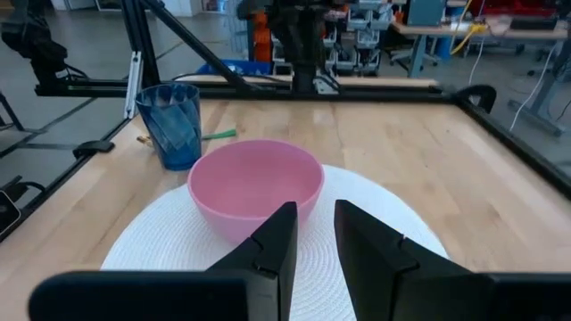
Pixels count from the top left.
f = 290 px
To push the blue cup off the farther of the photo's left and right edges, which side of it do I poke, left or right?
left
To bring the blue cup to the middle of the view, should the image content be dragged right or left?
right
